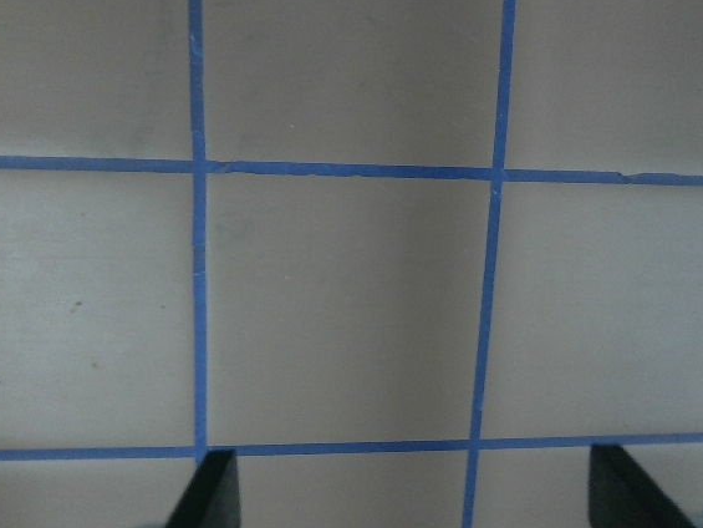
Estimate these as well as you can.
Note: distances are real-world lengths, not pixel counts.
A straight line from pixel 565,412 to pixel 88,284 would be 42.1 centimetres long.
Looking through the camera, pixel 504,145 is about 46.5 centimetres away.
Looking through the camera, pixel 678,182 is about 48.4 centimetres away.
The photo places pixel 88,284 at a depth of 46.1 centimetres.
